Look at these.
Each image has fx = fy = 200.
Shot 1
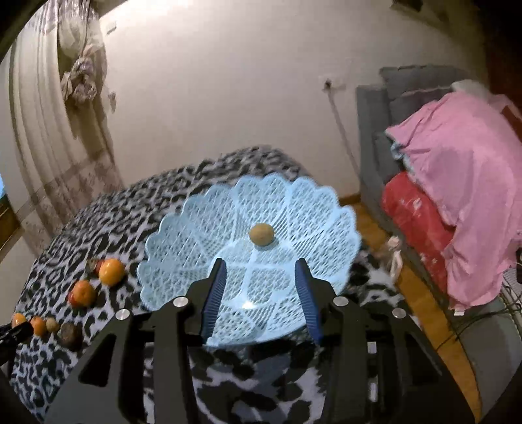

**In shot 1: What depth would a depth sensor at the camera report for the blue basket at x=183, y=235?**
9.4 inches.

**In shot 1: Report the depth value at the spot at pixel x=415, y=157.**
30.2 inches.

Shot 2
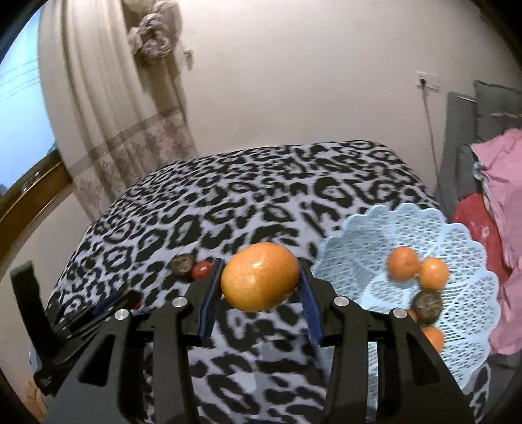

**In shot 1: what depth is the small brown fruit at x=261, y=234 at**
8.9 inches.

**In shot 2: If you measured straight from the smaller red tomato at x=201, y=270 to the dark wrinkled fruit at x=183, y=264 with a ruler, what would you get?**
1.3 inches.

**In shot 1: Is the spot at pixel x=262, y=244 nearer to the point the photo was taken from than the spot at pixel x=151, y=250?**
No.

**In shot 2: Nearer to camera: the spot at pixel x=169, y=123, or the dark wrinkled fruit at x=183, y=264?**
The dark wrinkled fruit at x=183, y=264.

